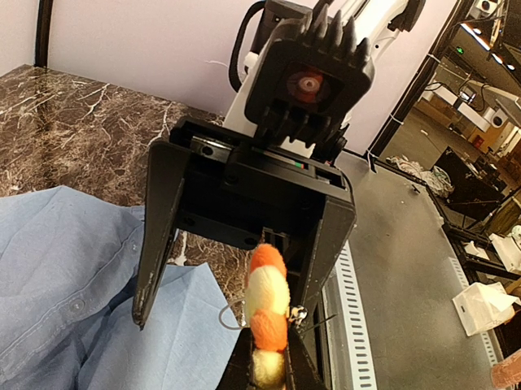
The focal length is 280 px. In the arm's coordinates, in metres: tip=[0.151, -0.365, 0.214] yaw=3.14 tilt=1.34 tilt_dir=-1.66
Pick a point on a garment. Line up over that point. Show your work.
Garment: pixel (71, 244)
Where the gripper would land: (262, 341)
Offset right in the picture: about -0.121 m
Offset up in the picture: about 0.077 m
Picture right, in the arm's axes = (cos(yaw), sin(yaw)) = (cos(3.14), sin(3.14)) = (-1.000, 0.002)
Picture up, in the arm's axes = (-sin(yaw), cos(yaw)) = (-0.002, -1.000)
Move = offset right * picture right + offset up * picture up = -0.121 * (-1.000, 0.002) + 0.077 * (-0.002, -1.000) = (0.121, -0.077) m
New position = tip + move = (0.151, -0.365) + (0.121, -0.077) = (0.272, -0.442) m
Distance to move = sqrt(0.121^2 + (-0.077)^2) = 0.143 m
Already lined up (within 0.02 m)? 0.143 >= 0.02, so no
